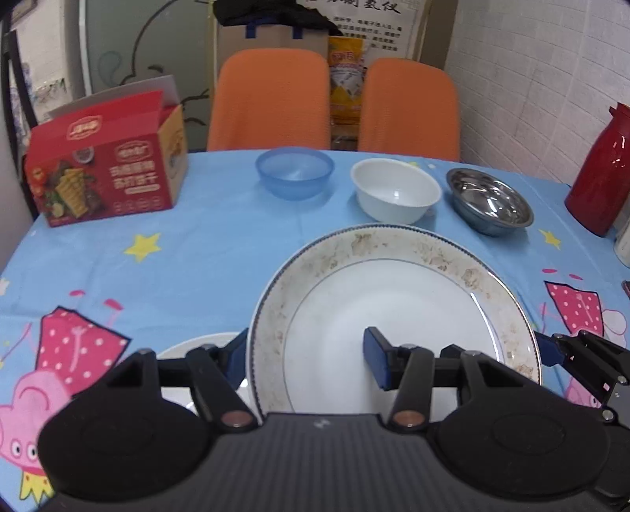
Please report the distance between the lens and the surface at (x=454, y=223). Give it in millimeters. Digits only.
369
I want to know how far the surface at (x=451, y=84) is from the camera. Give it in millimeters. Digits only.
812
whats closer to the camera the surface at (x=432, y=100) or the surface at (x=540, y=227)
surface at (x=540, y=227)
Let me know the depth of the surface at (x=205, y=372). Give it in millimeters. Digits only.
78
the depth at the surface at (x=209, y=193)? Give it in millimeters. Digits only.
367
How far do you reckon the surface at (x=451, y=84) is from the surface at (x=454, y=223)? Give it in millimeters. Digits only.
765
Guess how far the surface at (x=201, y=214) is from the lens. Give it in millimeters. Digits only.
335
